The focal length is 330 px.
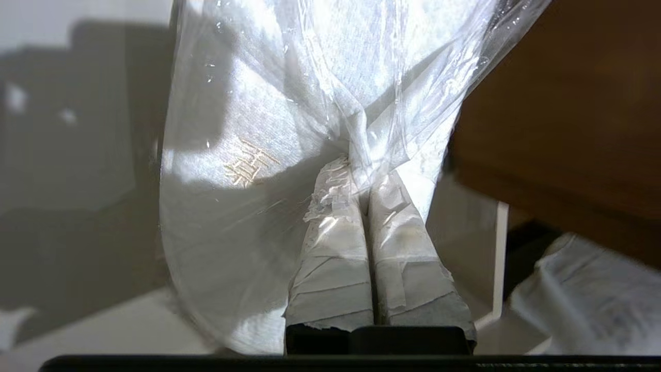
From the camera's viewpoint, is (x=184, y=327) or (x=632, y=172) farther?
(x=184, y=327)

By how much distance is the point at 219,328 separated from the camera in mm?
172

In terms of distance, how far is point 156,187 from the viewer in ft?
0.51

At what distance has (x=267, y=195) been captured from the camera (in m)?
0.16

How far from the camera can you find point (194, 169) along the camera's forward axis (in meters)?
0.15

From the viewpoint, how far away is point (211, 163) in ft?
0.49

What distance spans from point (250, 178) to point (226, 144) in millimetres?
19

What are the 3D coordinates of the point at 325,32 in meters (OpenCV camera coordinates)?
(-0.003, -0.063, 0.137)

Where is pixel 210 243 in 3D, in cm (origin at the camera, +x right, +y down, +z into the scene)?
(-5.9, 2.8, 16.3)

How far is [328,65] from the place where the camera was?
0.14 meters

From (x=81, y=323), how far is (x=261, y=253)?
91 millimetres

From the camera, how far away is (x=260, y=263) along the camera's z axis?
6.77 inches

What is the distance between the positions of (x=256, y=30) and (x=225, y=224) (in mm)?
89

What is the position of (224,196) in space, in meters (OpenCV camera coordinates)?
(-0.051, 0.005, 0.157)

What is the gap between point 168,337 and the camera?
0.565 ft

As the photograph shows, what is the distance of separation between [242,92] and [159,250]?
0.09 m

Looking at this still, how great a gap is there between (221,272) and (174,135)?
0.234ft

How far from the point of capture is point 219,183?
0.504ft

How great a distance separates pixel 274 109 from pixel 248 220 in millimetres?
56

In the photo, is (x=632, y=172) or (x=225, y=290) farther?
(x=225, y=290)
